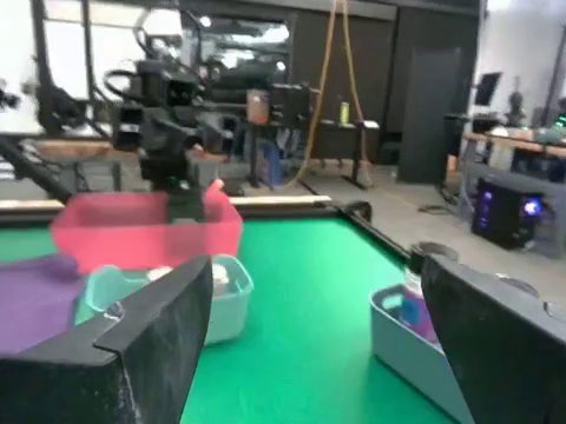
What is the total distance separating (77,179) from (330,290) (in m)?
1.51

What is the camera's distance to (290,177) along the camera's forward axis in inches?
207.48

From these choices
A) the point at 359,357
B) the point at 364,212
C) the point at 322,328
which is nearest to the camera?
the point at 359,357

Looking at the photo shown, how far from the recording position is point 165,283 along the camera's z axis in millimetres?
85

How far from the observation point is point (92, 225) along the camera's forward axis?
67.1cm

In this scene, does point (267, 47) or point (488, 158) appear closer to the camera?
point (488, 158)

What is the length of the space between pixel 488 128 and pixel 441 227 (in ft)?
4.23

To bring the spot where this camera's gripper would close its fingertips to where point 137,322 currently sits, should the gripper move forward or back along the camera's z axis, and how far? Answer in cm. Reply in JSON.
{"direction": "back", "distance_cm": 4.2}

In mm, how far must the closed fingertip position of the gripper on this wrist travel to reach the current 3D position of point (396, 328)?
270

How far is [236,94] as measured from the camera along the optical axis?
453.0 centimetres

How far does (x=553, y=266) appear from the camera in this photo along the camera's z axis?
2.87 metres

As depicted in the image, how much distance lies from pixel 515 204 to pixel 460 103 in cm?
209.9

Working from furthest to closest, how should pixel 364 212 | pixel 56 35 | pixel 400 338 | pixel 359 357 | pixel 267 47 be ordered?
pixel 267 47, pixel 56 35, pixel 364 212, pixel 359 357, pixel 400 338

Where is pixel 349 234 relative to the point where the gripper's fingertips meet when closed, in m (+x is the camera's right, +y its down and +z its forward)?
(0.117, 0.027, 0.634)

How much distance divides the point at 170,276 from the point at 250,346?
33.0 cm

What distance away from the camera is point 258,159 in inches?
195.60

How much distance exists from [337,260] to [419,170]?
4.71 meters

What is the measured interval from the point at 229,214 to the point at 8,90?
1.93 m

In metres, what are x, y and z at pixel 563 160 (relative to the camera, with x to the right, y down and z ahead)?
(2.311, -0.423, 3.074)

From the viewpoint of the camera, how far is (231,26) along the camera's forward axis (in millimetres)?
4533

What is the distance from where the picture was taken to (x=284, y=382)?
34.9 centimetres

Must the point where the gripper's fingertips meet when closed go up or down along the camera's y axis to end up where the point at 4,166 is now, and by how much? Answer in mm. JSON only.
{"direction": "up", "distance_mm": 217}

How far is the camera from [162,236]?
0.54 meters

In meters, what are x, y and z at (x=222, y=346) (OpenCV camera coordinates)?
(-0.062, 0.138, 0.392)

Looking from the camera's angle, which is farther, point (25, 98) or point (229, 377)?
point (25, 98)

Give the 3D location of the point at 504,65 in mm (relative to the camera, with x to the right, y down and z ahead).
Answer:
(2578, -1710, 4359)

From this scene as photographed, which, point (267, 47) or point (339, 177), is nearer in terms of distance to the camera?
point (267, 47)
